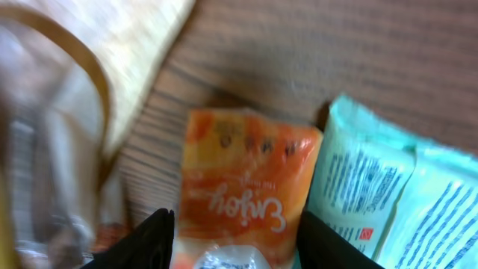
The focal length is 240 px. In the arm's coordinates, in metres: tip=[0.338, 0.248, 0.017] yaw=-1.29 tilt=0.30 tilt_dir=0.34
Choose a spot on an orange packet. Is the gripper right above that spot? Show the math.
Orange packet: at (251, 154)
Going straight down, the gripper lands at: (236, 222)
Gap right in the image ≈ 0.005 m
Gap up in the image ≈ 0.029 m
Image right, in the arm's axes = (cos(yaw), sin(yaw)) = (cos(-1.29), sin(-1.29)) = (0.277, -0.961)
Image up, in the arm's axes = (-sin(yaw), cos(yaw)) = (0.961, 0.277)
Move = gap right × image right + gap up × image up = 0.005 × (0.277, -0.961) + 0.029 × (0.961, 0.277) = (0.029, 0.003) m
Target = tip + move = (0.338, 0.248) + (0.029, 0.003) = (0.367, 0.251) m
Length of the move = √(0.029² + 0.003²) = 0.029 m
Lined up (within 0.02 m)? 0.029 ≥ 0.02, so no
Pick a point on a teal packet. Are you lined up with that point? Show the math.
Teal packet: at (393, 198)
Going straight down, the gripper lands at: (236, 222)
Gap right in the image ≈ 0.059 m
Gap up in the image ≈ 0.011 m
Image right, in the arm's axes = (cos(yaw), sin(yaw)) = (cos(-1.29), sin(-1.29)) = (0.277, -0.961)
Image up, in the arm's axes = (-sin(yaw), cos(yaw)) = (0.961, 0.277)
Move = gap right × image right + gap up × image up = 0.059 × (0.277, -0.961) + 0.011 × (0.961, 0.277) = (0.027, -0.054) m
Target = tip + move = (0.338, 0.248) + (0.027, -0.054) = (0.365, 0.194) m
Length of the move = √(0.027² + (-0.054)²) = 0.060 m
Lined up (within 0.02 m)? 0.060 ≥ 0.02, so no
